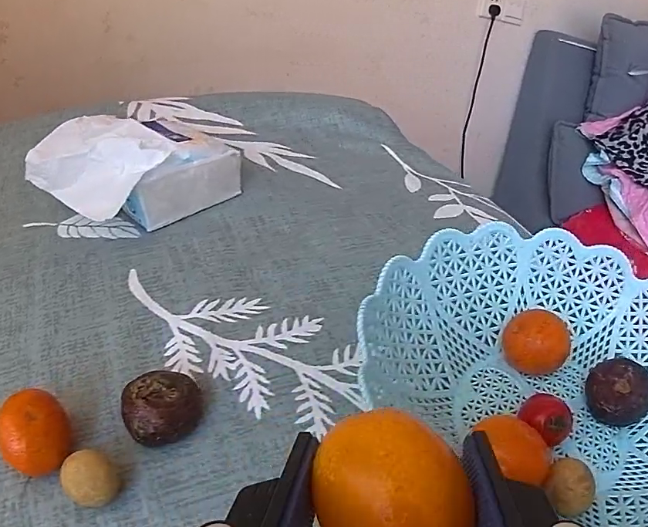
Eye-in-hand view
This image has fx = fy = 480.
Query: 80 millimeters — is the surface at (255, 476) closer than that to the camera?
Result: nope
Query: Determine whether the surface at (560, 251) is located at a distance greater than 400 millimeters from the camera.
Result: nope
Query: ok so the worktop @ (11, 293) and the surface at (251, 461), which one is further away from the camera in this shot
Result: the worktop @ (11, 293)
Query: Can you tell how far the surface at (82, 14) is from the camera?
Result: It's roughly 825 millimeters from the lens.
